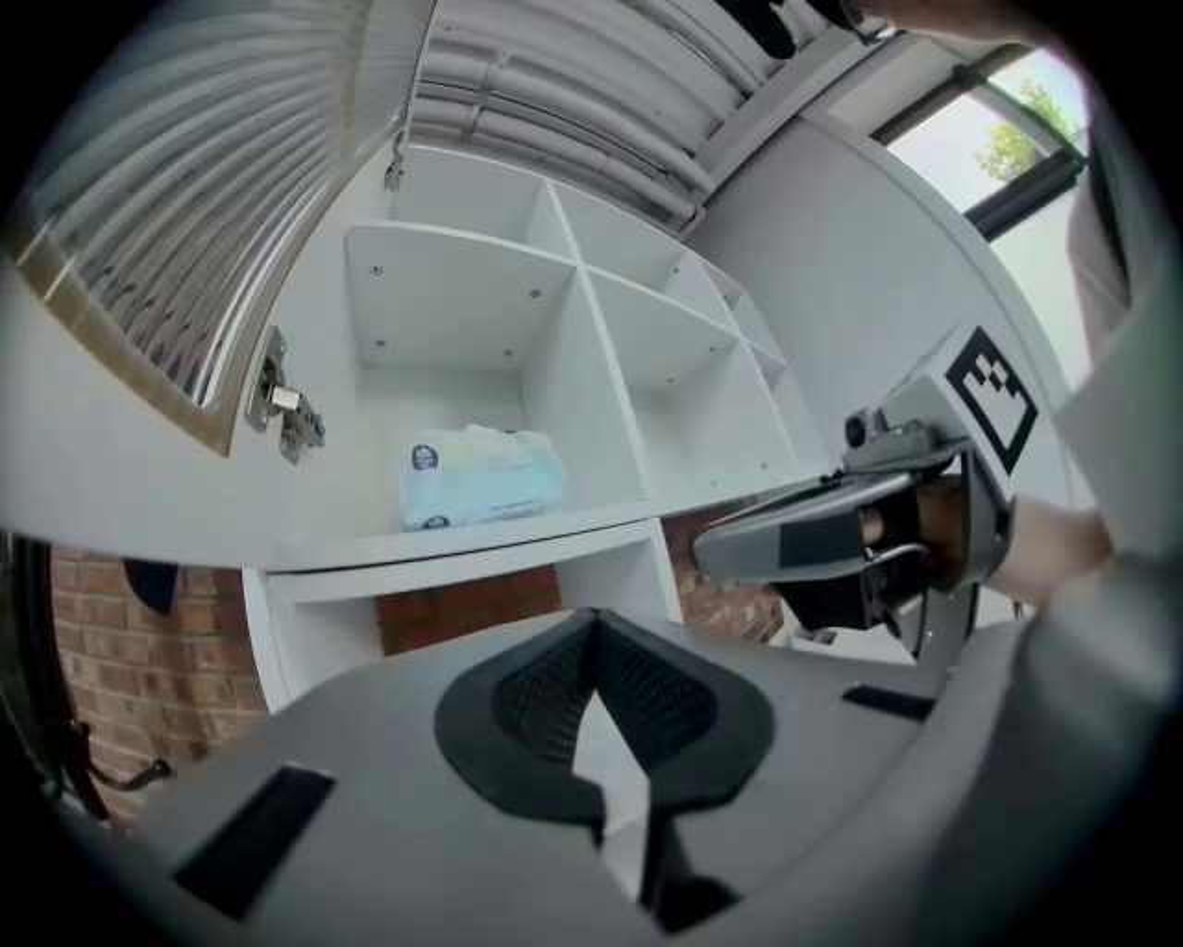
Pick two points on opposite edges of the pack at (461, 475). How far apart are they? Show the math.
True size ≈ 12.3 cm
Edge pixels: (400, 480), (563, 468)
Apparent size = √((563 - 400)² + (480 - 468)²) = 163 px
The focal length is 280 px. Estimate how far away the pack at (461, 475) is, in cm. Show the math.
Depth = focal length × true size / apparent size = 280 × 12.3 / 163 = 21.1 cm
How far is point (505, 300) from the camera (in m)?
0.336
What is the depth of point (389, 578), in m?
0.134
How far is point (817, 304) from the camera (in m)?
0.793
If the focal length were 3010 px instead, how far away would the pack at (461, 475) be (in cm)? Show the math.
Depth = focal length × true size / apparent size = 3010 × 12.3 / 163 = 227.1 cm
